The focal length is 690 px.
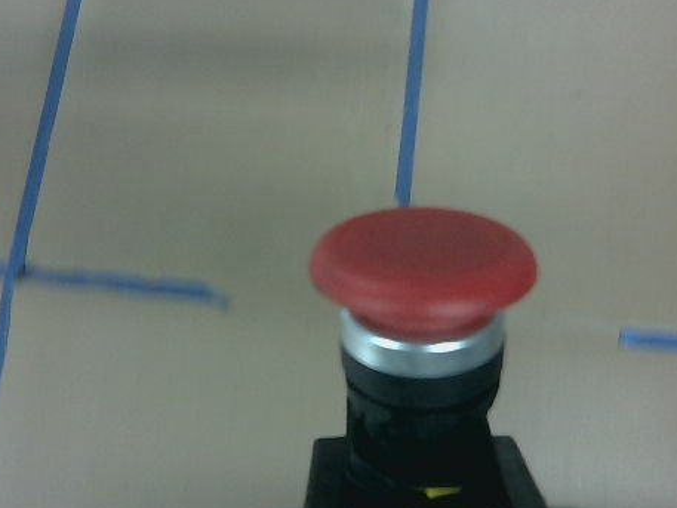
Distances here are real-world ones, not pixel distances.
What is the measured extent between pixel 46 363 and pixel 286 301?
153 millimetres

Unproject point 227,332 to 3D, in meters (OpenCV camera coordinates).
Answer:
(-0.069, 0.049, 0.431)

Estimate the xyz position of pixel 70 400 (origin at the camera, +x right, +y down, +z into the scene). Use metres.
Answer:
(-0.163, 0.089, 0.427)

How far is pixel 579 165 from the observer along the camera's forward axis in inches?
17.44

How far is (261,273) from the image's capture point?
438mm

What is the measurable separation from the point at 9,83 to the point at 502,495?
466 mm

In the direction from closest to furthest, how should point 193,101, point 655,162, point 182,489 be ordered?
point 182,489 < point 655,162 < point 193,101

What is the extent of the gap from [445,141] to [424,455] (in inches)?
13.74

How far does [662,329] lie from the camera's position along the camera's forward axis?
1.363 ft

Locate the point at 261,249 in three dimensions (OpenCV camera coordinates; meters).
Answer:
(-0.049, -0.003, 0.442)

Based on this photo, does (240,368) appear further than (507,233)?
Yes

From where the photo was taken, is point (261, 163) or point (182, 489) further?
point (261, 163)

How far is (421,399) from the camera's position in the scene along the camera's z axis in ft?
0.400

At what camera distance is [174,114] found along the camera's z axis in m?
0.468

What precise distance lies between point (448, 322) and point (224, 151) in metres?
0.365

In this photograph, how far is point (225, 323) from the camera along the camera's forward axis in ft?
1.417

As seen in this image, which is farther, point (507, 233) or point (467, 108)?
point (467, 108)

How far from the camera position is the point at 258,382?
0.422 metres

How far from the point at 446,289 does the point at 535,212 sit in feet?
1.121

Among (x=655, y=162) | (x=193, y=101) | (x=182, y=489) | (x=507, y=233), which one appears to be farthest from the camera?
(x=193, y=101)

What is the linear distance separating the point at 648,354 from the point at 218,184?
0.955ft

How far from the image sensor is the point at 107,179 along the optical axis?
460mm

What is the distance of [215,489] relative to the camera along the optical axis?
0.410m
